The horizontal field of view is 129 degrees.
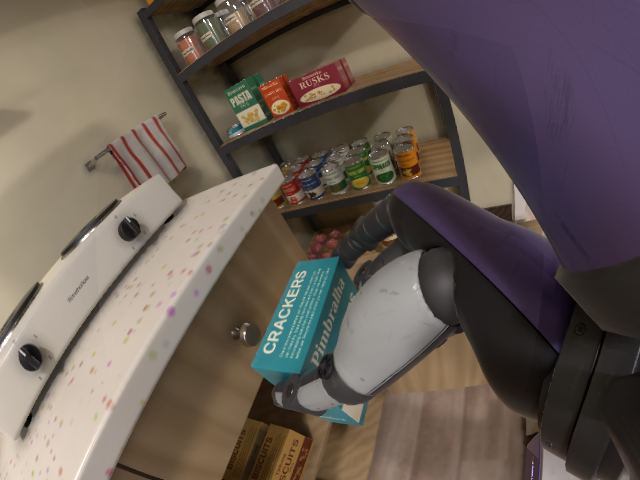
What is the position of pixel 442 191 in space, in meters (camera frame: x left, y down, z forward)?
(-0.074, -0.029, 0.159)

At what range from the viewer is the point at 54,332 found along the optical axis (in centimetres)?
22.8

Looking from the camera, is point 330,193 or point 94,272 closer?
point 94,272

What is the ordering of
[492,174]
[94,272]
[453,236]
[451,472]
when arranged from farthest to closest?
[492,174] > [451,472] > [94,272] > [453,236]

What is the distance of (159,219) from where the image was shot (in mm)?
400

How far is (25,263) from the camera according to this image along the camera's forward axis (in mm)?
422

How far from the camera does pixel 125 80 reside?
69.8cm

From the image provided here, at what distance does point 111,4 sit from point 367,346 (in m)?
1.297

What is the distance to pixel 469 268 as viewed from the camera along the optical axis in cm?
10.2

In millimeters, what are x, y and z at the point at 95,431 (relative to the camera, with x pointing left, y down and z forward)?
(167, 142, 131)

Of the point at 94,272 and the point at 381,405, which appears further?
the point at 381,405

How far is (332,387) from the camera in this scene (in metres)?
0.150

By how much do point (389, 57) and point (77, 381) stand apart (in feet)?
4.141

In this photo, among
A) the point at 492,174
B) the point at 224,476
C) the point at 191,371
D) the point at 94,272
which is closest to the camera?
the point at 191,371

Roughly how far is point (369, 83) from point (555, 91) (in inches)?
34.58

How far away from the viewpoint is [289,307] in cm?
27.8

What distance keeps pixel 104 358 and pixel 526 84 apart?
1.041ft

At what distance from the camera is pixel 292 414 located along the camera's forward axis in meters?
0.591

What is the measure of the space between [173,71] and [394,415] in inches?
58.12

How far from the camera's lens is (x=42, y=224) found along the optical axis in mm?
474

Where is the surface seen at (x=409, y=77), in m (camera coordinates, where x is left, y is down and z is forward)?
(-0.253, -0.460, 0.690)

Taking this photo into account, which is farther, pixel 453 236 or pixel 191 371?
pixel 191 371

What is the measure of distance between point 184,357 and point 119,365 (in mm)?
78
